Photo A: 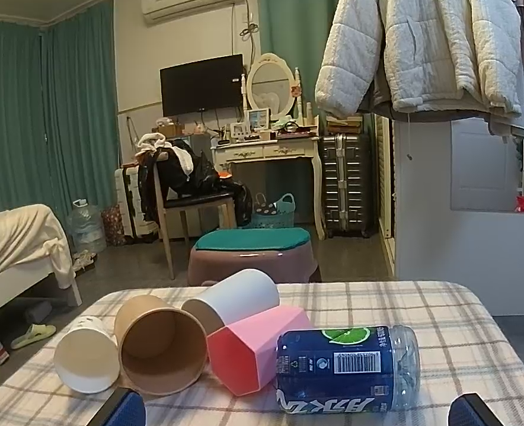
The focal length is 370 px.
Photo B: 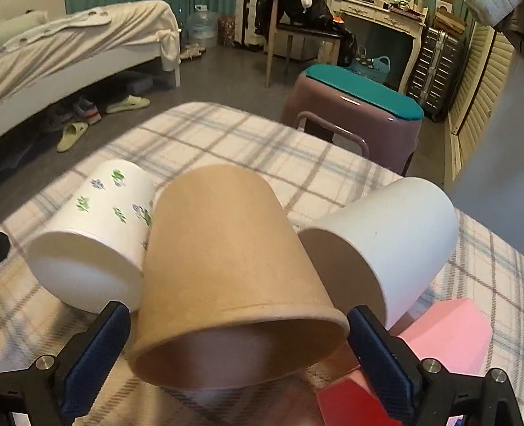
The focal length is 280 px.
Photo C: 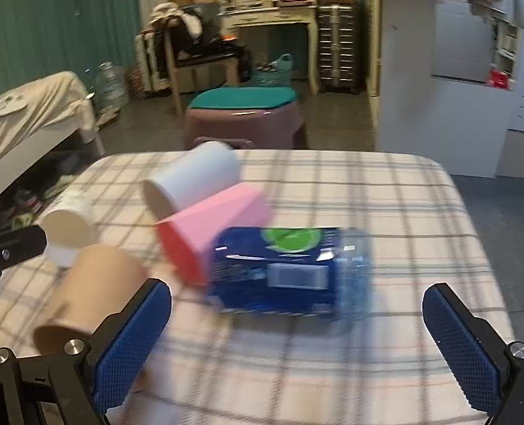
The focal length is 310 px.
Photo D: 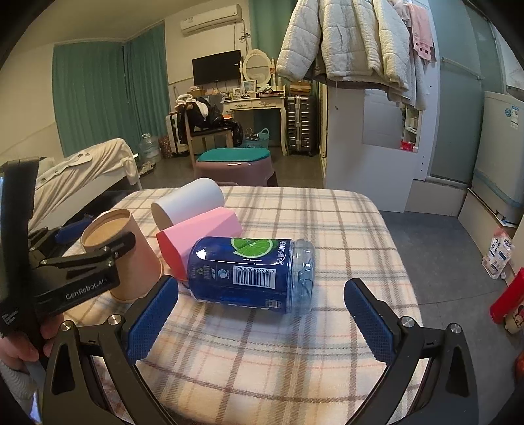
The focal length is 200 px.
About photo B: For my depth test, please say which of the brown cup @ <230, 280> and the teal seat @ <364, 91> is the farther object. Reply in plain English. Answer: Measured from the camera, the farther of the brown cup @ <230, 280> and the teal seat @ <364, 91> is the teal seat.
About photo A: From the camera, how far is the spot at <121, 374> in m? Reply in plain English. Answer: The range from the camera to the spot at <121, 374> is 0.33m.
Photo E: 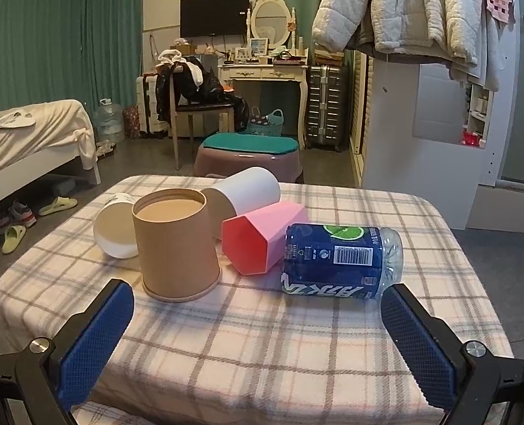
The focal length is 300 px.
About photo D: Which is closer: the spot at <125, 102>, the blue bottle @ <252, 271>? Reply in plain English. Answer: Of the spot at <125, 102> and the blue bottle @ <252, 271>, nearest the camera position is the blue bottle @ <252, 271>.
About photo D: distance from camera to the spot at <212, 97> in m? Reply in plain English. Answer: The camera is separated from the spot at <212, 97> by 2.29m.
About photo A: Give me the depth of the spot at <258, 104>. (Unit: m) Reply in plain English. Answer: The image puts the spot at <258, 104> at a depth of 2.77m.
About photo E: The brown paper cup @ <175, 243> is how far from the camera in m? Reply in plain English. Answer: From the lens, the brown paper cup @ <175, 243> is about 0.25m away.
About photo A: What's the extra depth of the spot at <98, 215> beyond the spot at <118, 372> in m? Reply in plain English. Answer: The difference in camera distance, the spot at <98, 215> minus the spot at <118, 372>, is 2.61m.
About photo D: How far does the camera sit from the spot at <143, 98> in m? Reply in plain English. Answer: The range from the camera to the spot at <143, 98> is 2.63m.
